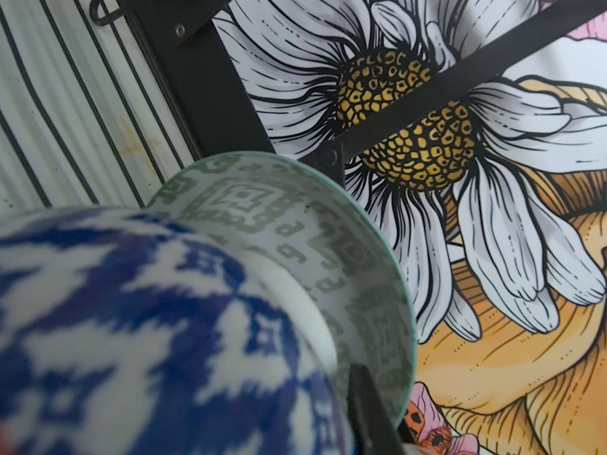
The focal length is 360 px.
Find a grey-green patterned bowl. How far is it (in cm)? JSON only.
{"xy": [250, 198], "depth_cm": 16.3}
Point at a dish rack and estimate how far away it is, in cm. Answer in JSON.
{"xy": [119, 17], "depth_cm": 20.9}
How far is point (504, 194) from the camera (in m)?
0.237
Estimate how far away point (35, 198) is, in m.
0.132
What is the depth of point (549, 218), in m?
0.232
